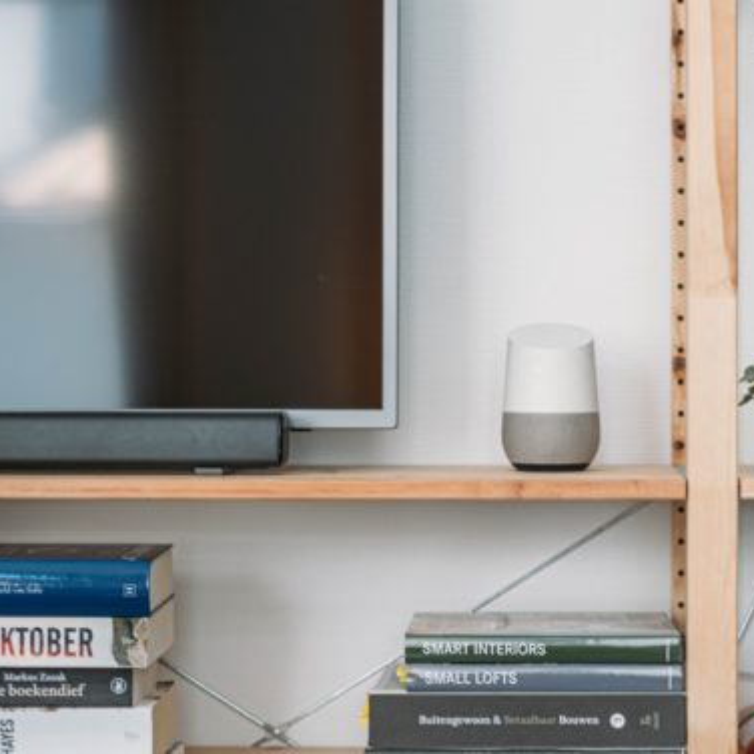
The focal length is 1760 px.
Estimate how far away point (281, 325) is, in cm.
182.1
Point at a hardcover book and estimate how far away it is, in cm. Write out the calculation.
Position in the image: (542, 678)
Edges: (400, 678), (682, 678)
Span in pixels = 682 - 400 = 282 px
Physical span ~ 27.5 cm
Distance = focal length * physical span / span in pixels = 1760 * 27.5 / 282 = 171.6 cm
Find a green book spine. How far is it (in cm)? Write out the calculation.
Position in the image: (544, 650)
Edges: (406, 648), (682, 650)
Span in pixels = sqrt((682 - 406)**2 + (650 - 648)**2) = 276 px
Physical span ~ 27.0 cm
Distance = focal length * physical span / span in pixels = 1760 * 27.0 / 276 = 172.2 cm
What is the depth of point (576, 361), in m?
1.803
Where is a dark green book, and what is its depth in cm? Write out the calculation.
Position in the image: (544, 638)
Edges: (406, 638), (680, 638)
Span in pixels = 680 - 406 = 274 px
Physical span ~ 26.9 cm
Distance = focal length * physical span / span in pixels = 1760 * 26.9 / 274 = 172.8 cm
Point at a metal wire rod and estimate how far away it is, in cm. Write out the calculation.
Position in the image: (474, 610)
Edges: (277, 726), (646, 502)
Span in pixels = sqrt((646 - 277)**2 + (726 - 502)**2) = 432 px
Physical span ~ 47.9 cm
Distance = focal length * physical span / span in pixels = 1760 * 47.9 / 432 = 195.1 cm
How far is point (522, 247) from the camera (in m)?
1.960
